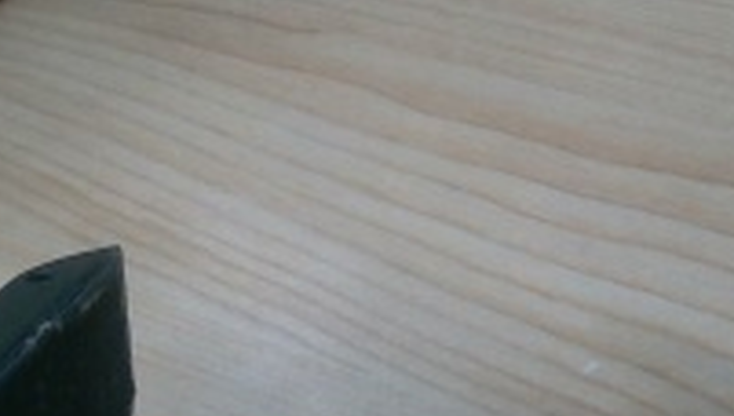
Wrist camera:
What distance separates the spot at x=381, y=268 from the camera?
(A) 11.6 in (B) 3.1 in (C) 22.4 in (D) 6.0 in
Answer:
(D)
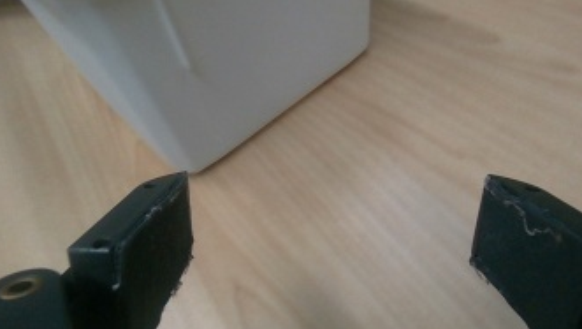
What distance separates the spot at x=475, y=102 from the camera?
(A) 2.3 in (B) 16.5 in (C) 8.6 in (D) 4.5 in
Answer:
(C)
